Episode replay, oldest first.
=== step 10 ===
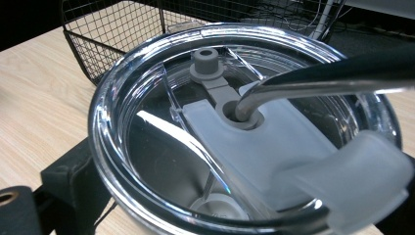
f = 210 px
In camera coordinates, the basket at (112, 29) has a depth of 20.0 inches.
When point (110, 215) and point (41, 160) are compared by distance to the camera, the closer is point (110, 215).
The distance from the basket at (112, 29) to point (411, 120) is 24.0 inches.
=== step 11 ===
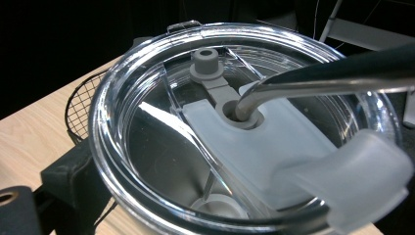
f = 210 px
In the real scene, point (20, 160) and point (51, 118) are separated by 4.2 inches, point to point.
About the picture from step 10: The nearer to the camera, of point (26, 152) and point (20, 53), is point (26, 152).
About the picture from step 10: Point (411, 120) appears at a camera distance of 12.5 inches.
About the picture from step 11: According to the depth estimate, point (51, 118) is 18.4 inches from the camera.
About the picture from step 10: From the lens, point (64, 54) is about 17.2 inches away.
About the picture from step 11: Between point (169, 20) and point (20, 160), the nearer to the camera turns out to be point (20, 160).
